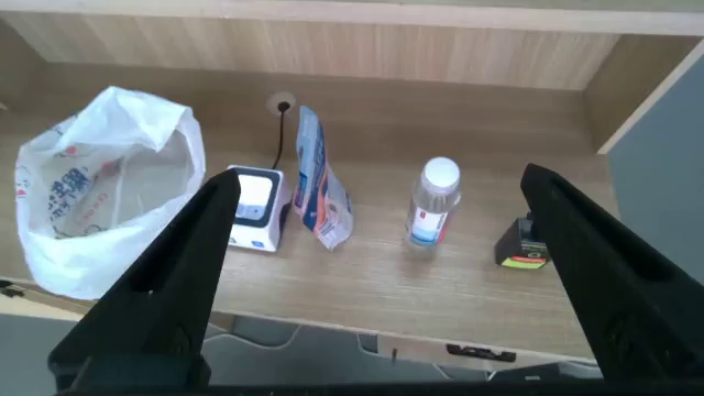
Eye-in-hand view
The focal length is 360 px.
How far does point [394, 101] lie from the point of view of this shot (metres)? No need to be exact.
0.71 m
What's the range from the camera to point [19, 98] (metres)? No need to be exact.
0.74 m
Next: point [172, 39] or point [221, 360], which is closer to the camera?
point [172, 39]
Estimate depth: point [443, 317]. Report lengths in metres. No need to be exact.
0.51 m
closer to camera: point [215, 361] or point [295, 293]?
point [295, 293]
Let me check the distance from point [394, 101] to point [295, 293]. Report lengths in metres. No need to be exact.
0.41 m
